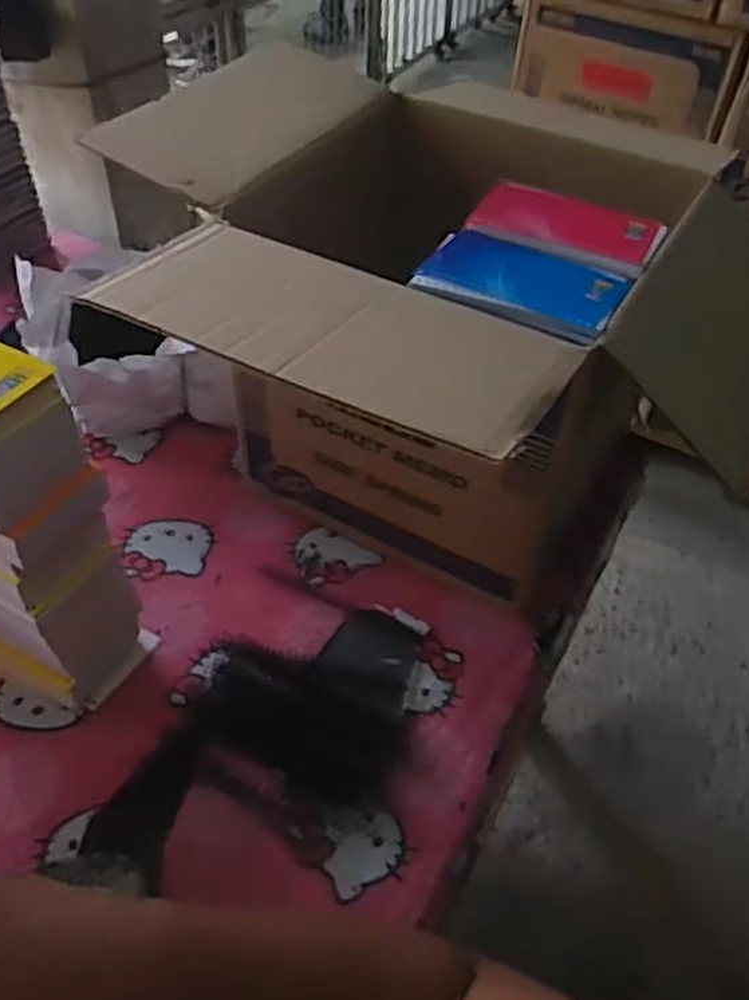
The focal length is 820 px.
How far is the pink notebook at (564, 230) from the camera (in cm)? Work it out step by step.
Edges: (480, 200), (655, 252)
True span ≈ 13.9 cm
Apparent span = √((655 - 480)² + (252 - 200)²) = 183 px
Depth = focal length × true span / apparent span = 820 × 13.9 / 183 = 62.3 cm
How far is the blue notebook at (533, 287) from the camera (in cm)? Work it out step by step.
Edges: (432, 252), (613, 314)
True span ≈ 13.4 cm
Apparent span = √((613 - 432)² + (314 - 252)²) = 191 px
Depth = focal length × true span / apparent span = 820 × 13.4 / 191 = 57.5 cm
